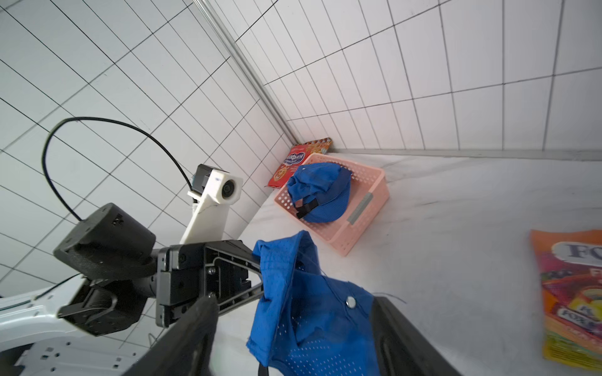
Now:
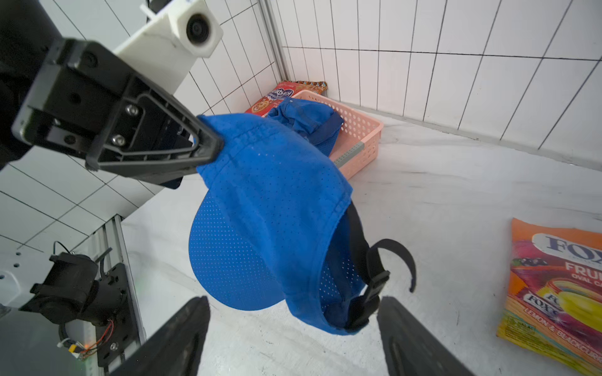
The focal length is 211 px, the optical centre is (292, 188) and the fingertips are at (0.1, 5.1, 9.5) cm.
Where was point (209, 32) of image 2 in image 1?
[234, 187]
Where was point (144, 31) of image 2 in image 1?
[198, 212]
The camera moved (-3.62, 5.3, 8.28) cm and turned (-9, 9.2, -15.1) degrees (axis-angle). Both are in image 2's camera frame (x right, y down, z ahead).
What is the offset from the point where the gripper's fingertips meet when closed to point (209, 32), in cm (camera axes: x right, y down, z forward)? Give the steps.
Same point in image 1: (234, 187)
Lens distortion: small, but non-square pixels can throw off triangulation
Depth ≈ 16.5 cm
Right of the camera ≈ -6.5 cm
Down from the camera ≈ -11.4 cm
From the fingertips = (right, down, depth) − fingertips = (-6.5, -11.4, 16.5) − (0.1, 5.1, 9.5) = (-6.6, -16.5, 7.0) cm
Between the fingers? no
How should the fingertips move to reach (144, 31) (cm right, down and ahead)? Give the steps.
Same point in image 1: (198, 212)
Lens distortion: small, but non-square pixels can throw off triangulation
Depth ≈ 14.7 cm
Right of the camera ≈ -10.4 cm
Down from the camera ≈ -10.2 cm
From the fingertips = (right, down, depth) − fingertips = (-10.4, -10.2, 14.7) − (0.1, 5.1, 9.5) = (-10.5, -15.3, 5.2) cm
Between the fingers? no
